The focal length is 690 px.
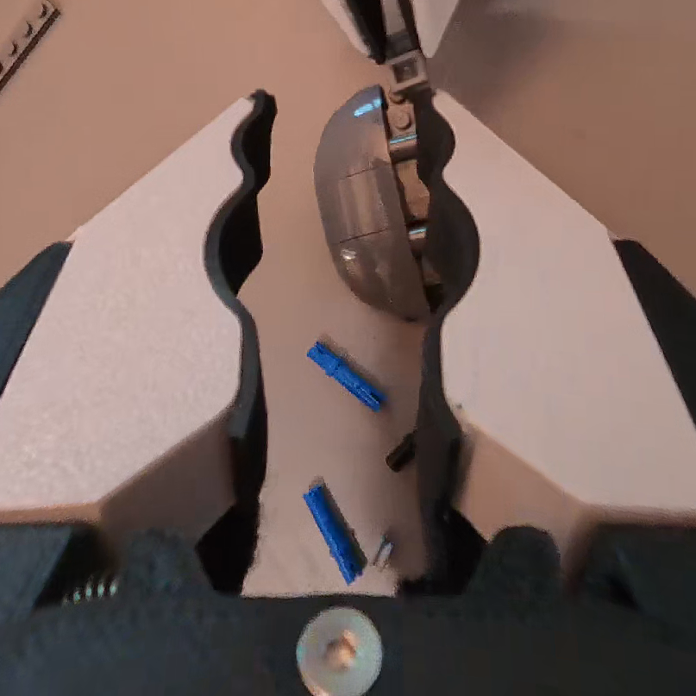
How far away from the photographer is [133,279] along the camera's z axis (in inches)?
3.45

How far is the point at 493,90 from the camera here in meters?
0.176

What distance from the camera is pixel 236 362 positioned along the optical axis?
0.079 meters

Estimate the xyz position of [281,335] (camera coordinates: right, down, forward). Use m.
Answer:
(-0.019, -0.006, 0.200)

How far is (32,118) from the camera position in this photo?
215mm

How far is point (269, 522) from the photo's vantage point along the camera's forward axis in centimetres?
20.7

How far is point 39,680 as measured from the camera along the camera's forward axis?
5.5 cm

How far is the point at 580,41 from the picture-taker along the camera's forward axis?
0.168 meters

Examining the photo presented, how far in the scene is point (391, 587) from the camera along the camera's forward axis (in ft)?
0.657

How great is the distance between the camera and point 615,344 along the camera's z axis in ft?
0.264
